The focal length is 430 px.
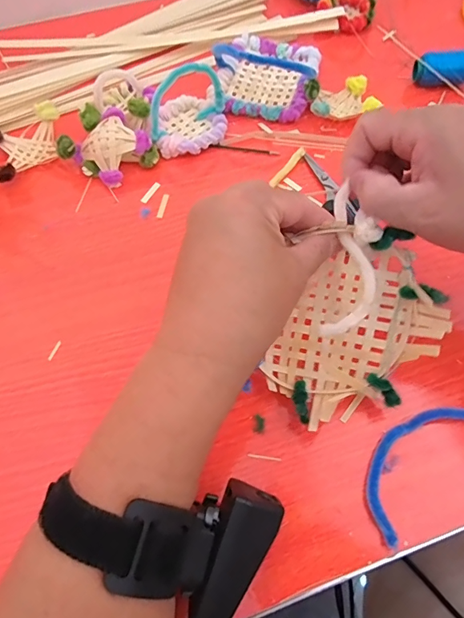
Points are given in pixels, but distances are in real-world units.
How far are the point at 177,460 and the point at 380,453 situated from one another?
5.56 inches

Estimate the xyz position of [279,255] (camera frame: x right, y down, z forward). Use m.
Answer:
(0.023, -0.026, 0.213)

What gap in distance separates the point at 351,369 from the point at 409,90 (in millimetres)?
316

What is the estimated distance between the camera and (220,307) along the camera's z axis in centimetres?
19.4

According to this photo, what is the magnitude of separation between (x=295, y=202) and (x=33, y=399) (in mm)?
210

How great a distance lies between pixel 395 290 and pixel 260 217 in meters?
0.107

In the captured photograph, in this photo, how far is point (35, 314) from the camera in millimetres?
318

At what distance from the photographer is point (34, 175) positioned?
386 mm

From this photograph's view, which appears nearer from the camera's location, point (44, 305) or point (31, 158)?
point (44, 305)

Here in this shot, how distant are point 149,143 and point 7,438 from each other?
0.252m

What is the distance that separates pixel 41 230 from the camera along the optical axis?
0.356 meters

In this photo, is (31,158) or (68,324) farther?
(31,158)

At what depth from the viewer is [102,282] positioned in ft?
1.084

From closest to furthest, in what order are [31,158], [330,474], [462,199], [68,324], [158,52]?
[462,199]
[330,474]
[68,324]
[31,158]
[158,52]

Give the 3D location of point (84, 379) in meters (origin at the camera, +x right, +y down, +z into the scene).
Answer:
(-0.100, 0.048, 0.293)

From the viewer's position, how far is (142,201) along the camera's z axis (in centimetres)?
36.6

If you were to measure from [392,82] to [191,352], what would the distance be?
1.299 ft

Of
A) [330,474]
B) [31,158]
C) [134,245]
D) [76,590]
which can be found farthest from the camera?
[31,158]

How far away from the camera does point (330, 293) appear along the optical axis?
276mm

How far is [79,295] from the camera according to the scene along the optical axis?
0.325 metres

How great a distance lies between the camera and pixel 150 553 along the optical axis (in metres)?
0.172

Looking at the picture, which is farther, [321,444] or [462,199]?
[321,444]

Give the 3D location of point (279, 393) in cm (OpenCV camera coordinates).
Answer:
(3.0, 5.3, 26.9)
